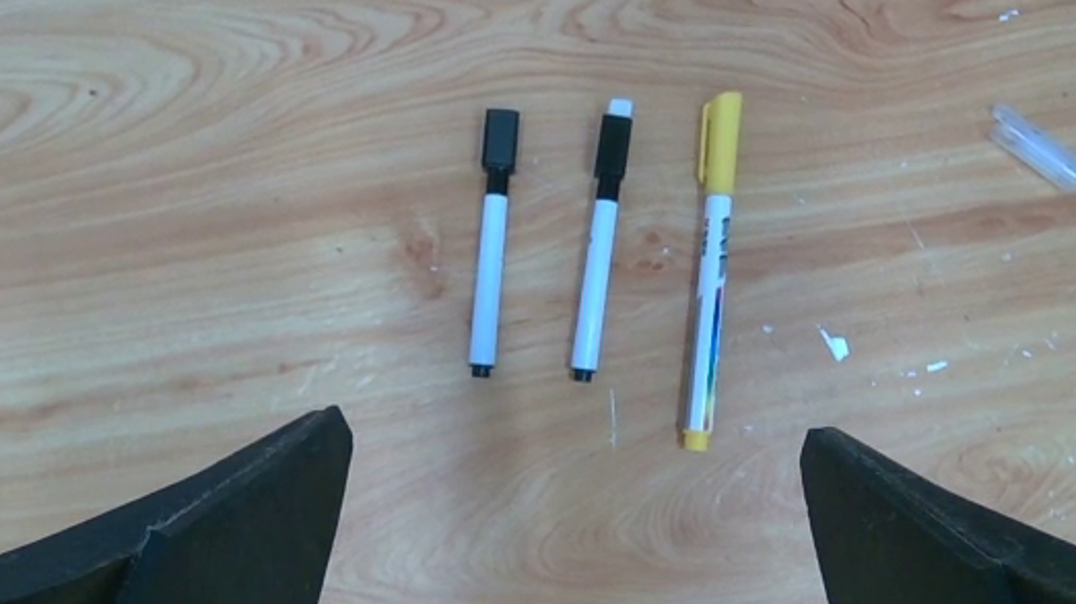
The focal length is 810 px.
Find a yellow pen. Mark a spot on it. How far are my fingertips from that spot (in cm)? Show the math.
Where the fingertips would meet: pixel (571, 435), depth ≈ 14.9 cm
Yellow pen: pixel (720, 120), depth ≈ 31.8 cm
Forward = object depth − fingertip depth = 31.8 − 14.9 = 16.9 cm
Right of the fingertips ≈ 5.8 cm
Down from the fingertips ≈ -10.3 cm
Distance = √(forward² + right² + down²) = √(16.9² + 5.8² + (-10.3)²) = 20.6 cm
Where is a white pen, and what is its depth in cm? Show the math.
Position in the image: (615, 132)
Edges: (580, 379), (620, 100)
Size in the image = √((620 − 580)² + (379 − 100)²) = 282 px
True size ≈ 11.0 cm
Distance = focal length × true size / size in the image = 810 × 11.0 / 282 = 31.6 cm
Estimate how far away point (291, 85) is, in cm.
32.3
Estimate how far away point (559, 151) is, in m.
0.33
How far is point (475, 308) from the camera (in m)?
0.31
